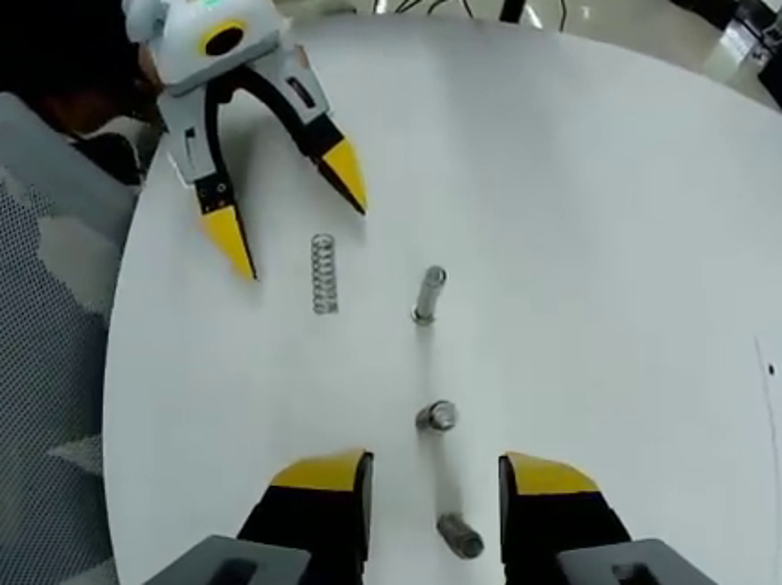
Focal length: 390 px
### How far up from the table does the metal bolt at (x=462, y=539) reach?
It stands 5.8 centimetres high.

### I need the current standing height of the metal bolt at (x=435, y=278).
It stands 5.8 centimetres high.

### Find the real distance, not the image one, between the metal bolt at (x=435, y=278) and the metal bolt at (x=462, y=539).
Close to 13.3 centimetres.

